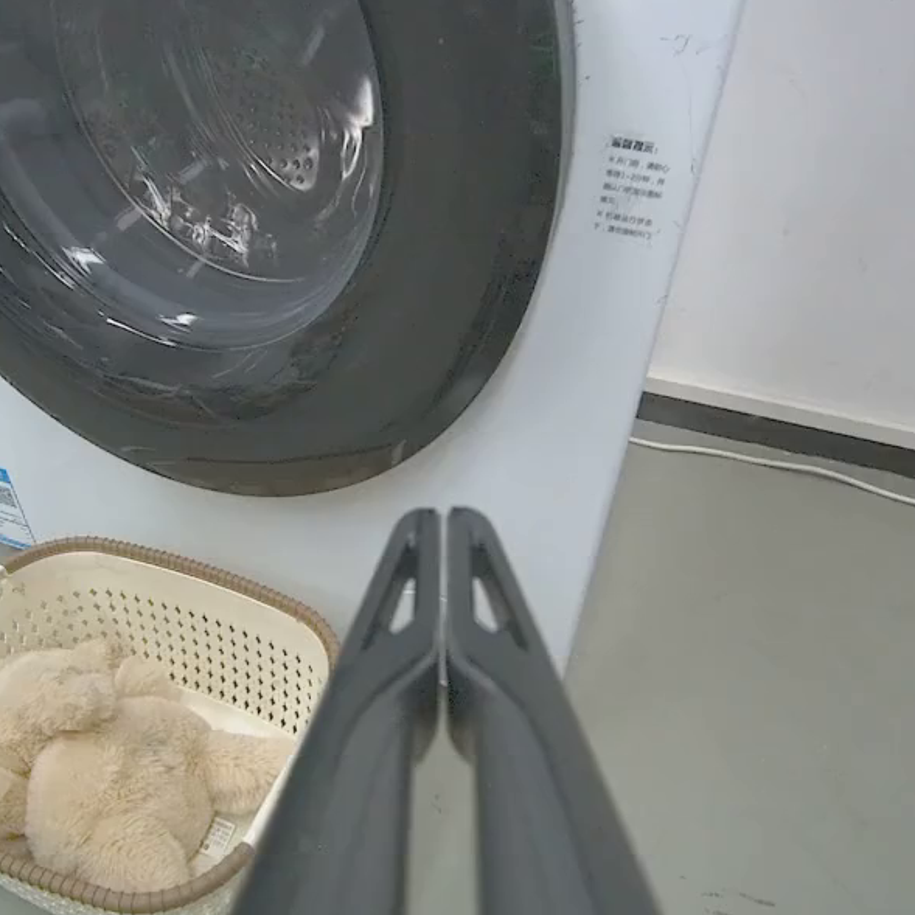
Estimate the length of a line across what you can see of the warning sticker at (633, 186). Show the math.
True span ≈ 4.7 cm
Edge pixels: (624, 239), (642, 138)
Span in pixels = √((642 − 624)² + (239 − 138)²) = 103 px
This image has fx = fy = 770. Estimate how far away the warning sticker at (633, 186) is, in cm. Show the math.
Depth = focal length × true span ÷ span in pixels = 770 × 4.7 ÷ 103 = 35.1 cm
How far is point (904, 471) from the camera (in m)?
0.981
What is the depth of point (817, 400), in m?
0.970
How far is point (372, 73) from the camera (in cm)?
40.0
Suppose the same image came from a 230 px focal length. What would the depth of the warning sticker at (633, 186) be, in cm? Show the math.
Depth = focal length × true span ÷ span in pixels = 230 × 4.7 ÷ 103 = 10.5 cm
